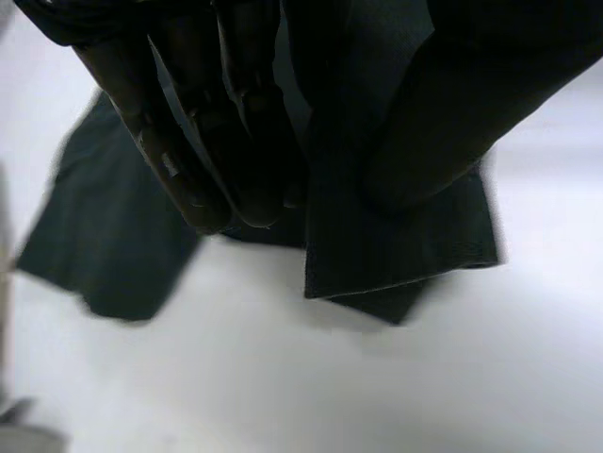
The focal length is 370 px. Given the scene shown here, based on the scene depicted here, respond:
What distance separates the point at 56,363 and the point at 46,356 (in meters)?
0.014

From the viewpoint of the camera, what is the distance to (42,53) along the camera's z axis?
536 mm

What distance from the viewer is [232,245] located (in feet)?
0.984

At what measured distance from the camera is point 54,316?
32.3cm

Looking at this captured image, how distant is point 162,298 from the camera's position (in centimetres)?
29.6

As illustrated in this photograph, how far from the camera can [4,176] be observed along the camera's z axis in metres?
0.439

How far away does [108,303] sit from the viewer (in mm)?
299

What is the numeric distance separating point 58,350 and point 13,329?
0.203 feet

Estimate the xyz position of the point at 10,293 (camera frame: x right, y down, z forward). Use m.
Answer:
(-0.275, 0.060, 0.346)

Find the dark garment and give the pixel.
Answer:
[396, 227]

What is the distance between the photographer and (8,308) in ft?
1.127

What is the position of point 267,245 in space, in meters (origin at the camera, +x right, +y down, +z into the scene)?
(-0.028, 0.013, 0.291)

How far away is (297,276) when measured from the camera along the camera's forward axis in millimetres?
276
